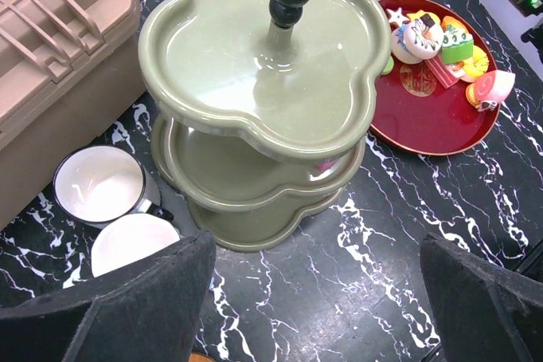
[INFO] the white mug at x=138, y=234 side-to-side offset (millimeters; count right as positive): -183
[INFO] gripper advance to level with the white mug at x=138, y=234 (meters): 0.108
